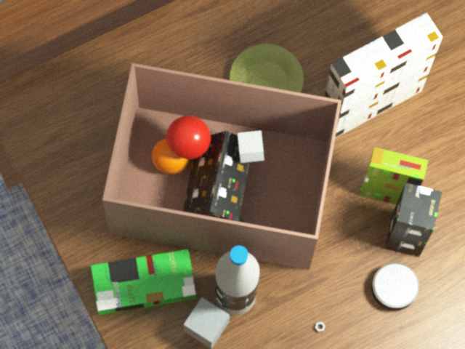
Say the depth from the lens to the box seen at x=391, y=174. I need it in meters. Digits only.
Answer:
2.79
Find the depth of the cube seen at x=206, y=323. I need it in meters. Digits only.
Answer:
2.81
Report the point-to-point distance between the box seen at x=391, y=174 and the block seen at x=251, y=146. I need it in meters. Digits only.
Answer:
0.26
